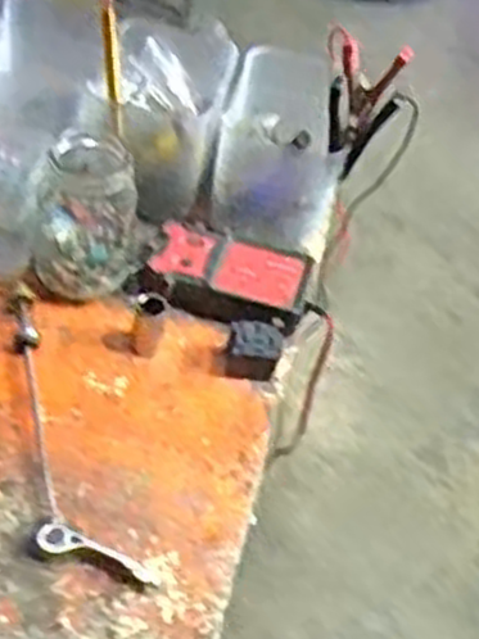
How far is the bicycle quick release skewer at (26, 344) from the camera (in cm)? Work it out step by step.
Opposite edges: (18, 282), (149, 586)
Physical size ≈ 19.5 cm
Apparent size = sqrt((149 - 18)^2 + (586 - 282)^2) = 331 px
Focal length ≈ 1010 px
Depth = focal length * physical size / apparent size = 1010 * 19.5 / 331 = 59.5 cm
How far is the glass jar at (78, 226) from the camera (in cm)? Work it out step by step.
Opposite edges: (84, 133), (80, 301)
Physical size ≈ 10.8 cm
Apparent size = sqrt((84 - 80)^2 + (301 - 133)^2) = 168 px
Depth = focal length * physical size / apparent size = 1010 * 10.8 / 168 = 64.9 cm
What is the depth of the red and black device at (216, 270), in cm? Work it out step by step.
Opposite edges: (147, 260), (308, 303)
Physical size ≈ 11.1 cm
Apparent size = sqrt((308 - 147)^2 + (303 - 260)^2) = 167 px
Depth = focal length * physical size / apparent size = 1010 * 11.1 / 167 = 67.1 cm
